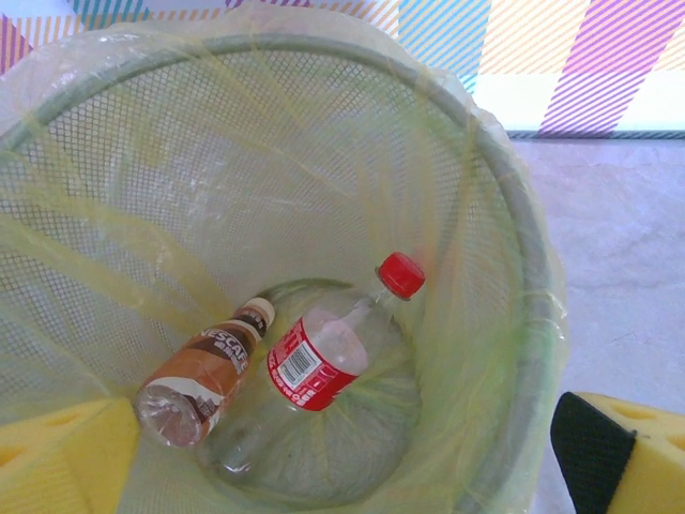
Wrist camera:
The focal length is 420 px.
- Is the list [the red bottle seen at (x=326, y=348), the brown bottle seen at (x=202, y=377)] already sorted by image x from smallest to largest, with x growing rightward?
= no
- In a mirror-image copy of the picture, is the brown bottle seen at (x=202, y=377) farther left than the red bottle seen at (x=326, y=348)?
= no
